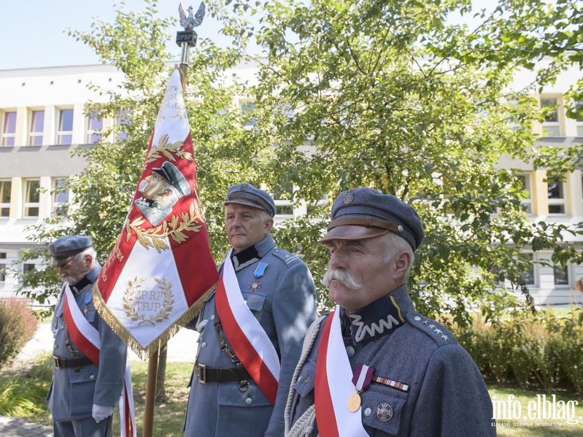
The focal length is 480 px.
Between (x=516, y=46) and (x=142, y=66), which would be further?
(x=142, y=66)

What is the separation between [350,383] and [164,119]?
9.18 ft

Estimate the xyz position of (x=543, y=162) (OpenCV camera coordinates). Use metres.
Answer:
(2.91, -0.65, 5.62)

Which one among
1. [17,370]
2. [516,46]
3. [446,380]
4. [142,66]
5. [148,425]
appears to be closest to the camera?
[446,380]

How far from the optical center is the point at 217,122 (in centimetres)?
674

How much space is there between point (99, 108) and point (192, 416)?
6.66m

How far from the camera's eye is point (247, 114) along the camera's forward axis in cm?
672

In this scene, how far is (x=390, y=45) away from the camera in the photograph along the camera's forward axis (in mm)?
4927

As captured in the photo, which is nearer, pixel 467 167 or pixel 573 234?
pixel 573 234

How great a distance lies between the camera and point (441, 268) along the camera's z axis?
4366mm

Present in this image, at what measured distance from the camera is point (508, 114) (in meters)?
6.17

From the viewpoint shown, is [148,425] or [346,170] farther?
[346,170]

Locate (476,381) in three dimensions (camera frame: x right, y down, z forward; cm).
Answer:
(53, 47, 140)

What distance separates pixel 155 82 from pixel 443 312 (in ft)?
16.7

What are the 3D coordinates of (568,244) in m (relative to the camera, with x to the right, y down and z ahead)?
(2.02, 0.19, 3.55)

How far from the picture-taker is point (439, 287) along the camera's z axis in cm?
497

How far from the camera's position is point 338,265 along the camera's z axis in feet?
5.59

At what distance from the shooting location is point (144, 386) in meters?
7.61

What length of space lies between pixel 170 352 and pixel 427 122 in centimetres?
848

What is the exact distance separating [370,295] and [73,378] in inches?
112

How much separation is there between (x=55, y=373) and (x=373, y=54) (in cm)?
434

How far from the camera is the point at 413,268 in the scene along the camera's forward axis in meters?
3.70

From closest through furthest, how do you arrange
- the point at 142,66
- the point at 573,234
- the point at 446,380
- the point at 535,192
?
1. the point at 446,380
2. the point at 573,234
3. the point at 142,66
4. the point at 535,192
